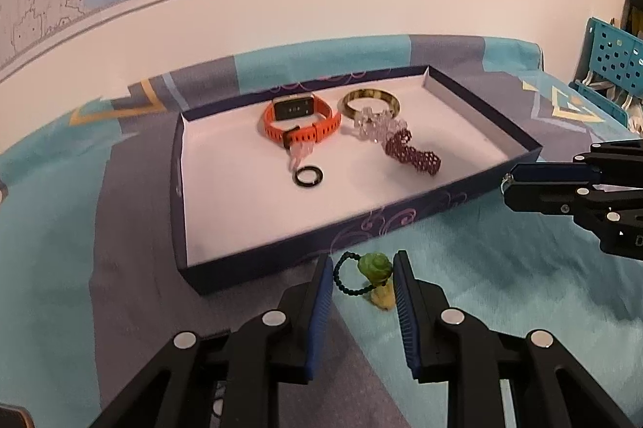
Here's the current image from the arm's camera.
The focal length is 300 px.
Operator: Which is at less depth: the orange watch at (x=289, y=107) or the green charm at (x=375, y=267)?
Robot: Checking the orange watch at (x=289, y=107) against the green charm at (x=375, y=267), the one with less depth is the green charm.
Operator: Find the true width of the green charm at (x=375, y=267).
Robot: Measured across, the green charm at (x=375, y=267) comes to 1.4 centimeters.
Operator: Distance from the orange watch at (x=289, y=107) to the green charm at (x=375, y=267)?
Robot: The distance from the green charm at (x=375, y=267) to the orange watch at (x=289, y=107) is 21.3 centimeters.
